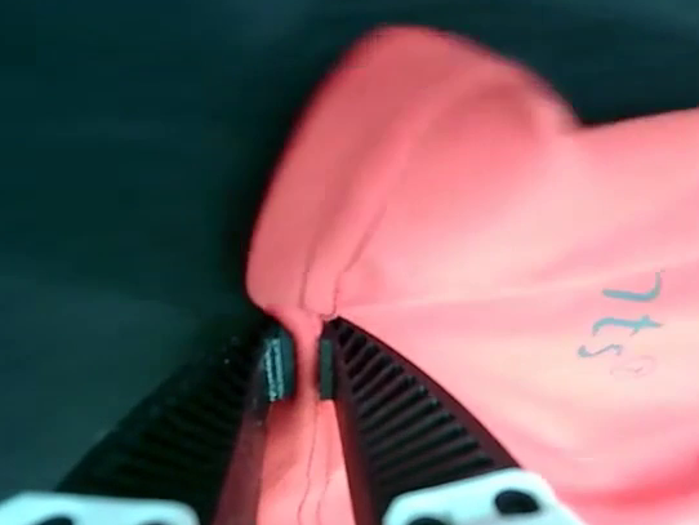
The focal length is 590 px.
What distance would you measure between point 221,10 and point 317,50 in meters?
0.02

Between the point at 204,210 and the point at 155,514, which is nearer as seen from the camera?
the point at 155,514

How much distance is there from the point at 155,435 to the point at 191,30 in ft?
0.24

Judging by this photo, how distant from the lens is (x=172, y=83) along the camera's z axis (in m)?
0.12

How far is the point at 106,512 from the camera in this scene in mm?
74

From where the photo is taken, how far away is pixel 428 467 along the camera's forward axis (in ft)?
0.29

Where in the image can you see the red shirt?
[508,290]

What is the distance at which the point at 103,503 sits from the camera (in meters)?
0.08

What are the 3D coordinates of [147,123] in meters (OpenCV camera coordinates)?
(-0.042, -0.029, 0.121)

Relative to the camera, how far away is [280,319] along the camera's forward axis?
13.1 cm

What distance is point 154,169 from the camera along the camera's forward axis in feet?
0.42

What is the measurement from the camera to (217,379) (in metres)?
0.11

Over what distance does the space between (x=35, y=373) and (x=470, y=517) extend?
132 millimetres

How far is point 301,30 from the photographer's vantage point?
0.11 meters

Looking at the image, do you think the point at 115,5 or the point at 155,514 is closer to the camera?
the point at 155,514

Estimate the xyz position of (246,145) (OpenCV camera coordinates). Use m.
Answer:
(-0.022, -0.025, 0.124)

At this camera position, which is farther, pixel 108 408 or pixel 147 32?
pixel 108 408
